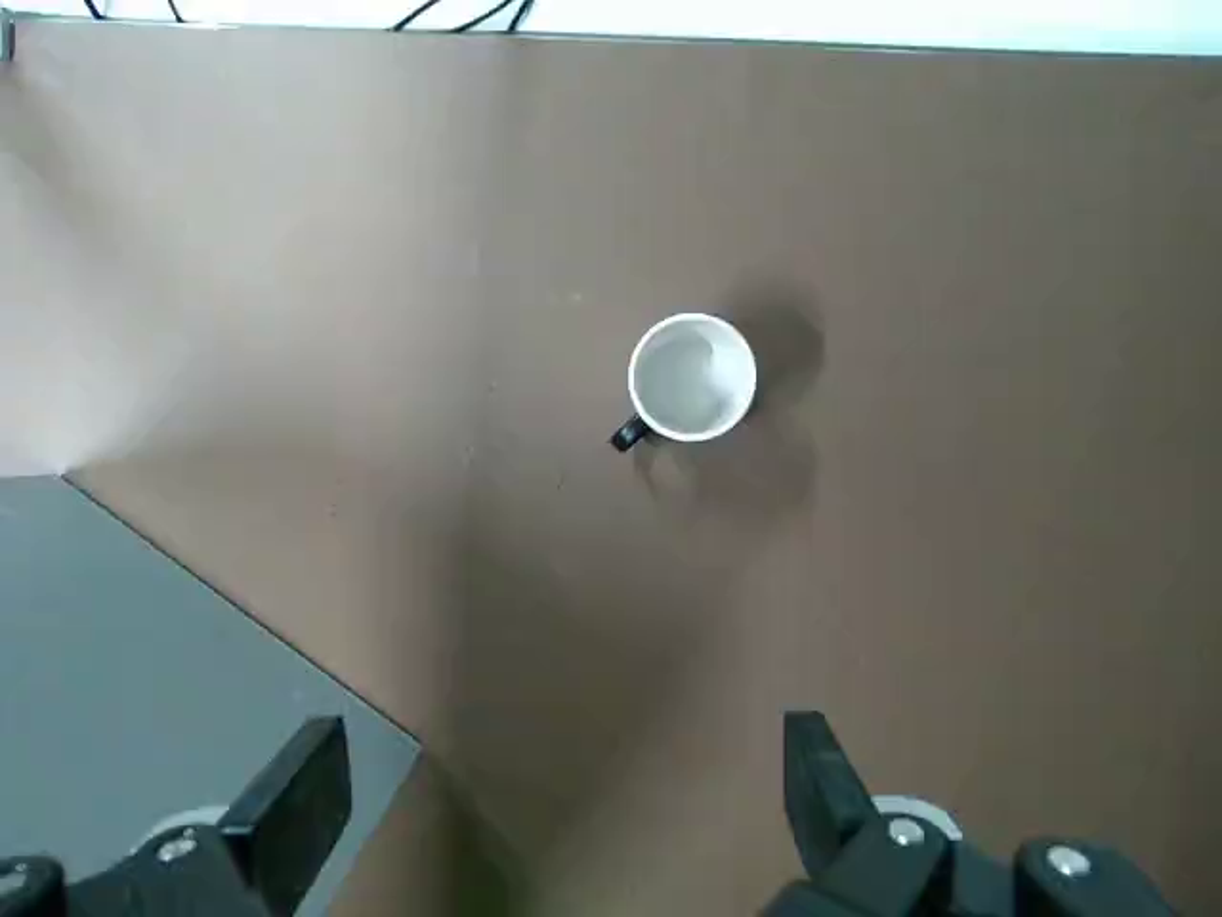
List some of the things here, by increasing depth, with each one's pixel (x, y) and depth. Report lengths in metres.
gray flat panel: [134, 694], 0.490 m
white mug: [692, 377], 0.625 m

